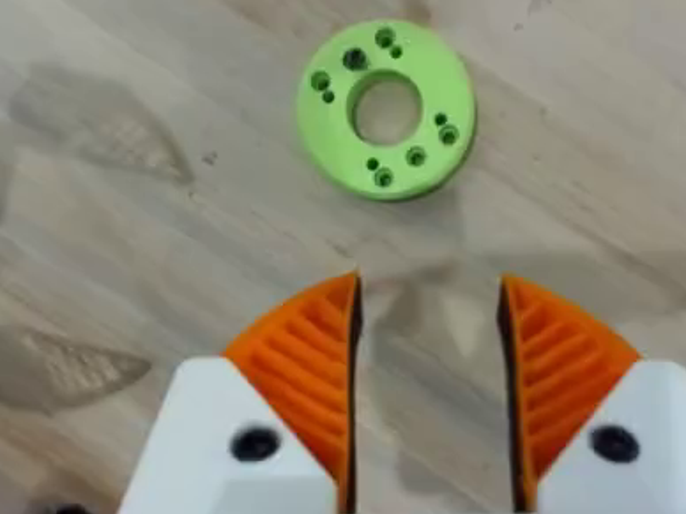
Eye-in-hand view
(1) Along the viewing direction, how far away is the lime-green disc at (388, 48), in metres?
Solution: About 0.318 m from the camera.
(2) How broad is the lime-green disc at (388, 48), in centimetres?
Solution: 8.8 cm wide.
